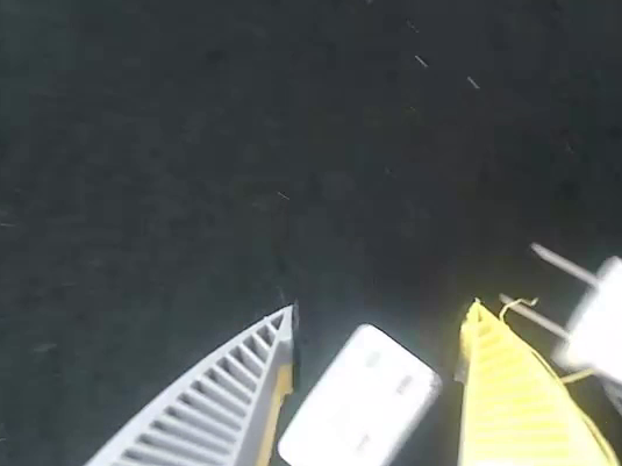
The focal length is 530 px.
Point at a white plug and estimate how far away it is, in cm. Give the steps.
Position in the image: (376, 392)
Endpoints: (309, 395), (394, 455)
Size in pixels = √((394 - 309)² + (455 - 395)²) = 104 px
True size ≈ 3.1 cm
Depth = focal length × true size / size in pixels = 530 × 3.1 / 104 = 15.8 cm
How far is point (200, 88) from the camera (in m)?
0.226
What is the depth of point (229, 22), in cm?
23.8
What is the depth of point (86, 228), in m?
0.204
